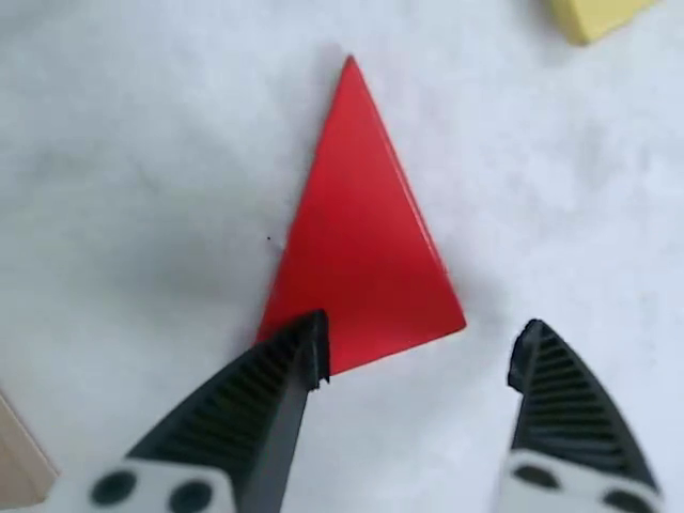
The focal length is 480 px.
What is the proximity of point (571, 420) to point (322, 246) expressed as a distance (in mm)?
61

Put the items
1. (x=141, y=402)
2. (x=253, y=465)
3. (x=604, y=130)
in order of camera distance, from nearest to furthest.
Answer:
(x=253, y=465) < (x=604, y=130) < (x=141, y=402)

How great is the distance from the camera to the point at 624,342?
12.8 centimetres

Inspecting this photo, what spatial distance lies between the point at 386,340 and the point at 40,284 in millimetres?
95

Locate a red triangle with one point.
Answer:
(363, 241)

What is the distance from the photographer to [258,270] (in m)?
0.13

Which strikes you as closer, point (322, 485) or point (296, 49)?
point (296, 49)

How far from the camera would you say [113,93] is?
10.7 centimetres

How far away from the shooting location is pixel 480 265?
0.12m

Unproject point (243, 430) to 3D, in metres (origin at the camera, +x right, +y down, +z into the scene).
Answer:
(-0.017, 0.033, 0.088)

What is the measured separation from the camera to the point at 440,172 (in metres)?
0.11

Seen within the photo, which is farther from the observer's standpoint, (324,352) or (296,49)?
(324,352)

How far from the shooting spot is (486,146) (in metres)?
0.11

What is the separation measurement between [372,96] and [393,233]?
30 millimetres

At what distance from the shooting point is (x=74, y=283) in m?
0.13

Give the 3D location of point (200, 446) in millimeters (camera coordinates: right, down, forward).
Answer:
(-23, 34, 84)

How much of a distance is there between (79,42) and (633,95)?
11.6cm

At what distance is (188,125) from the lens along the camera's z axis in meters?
0.11
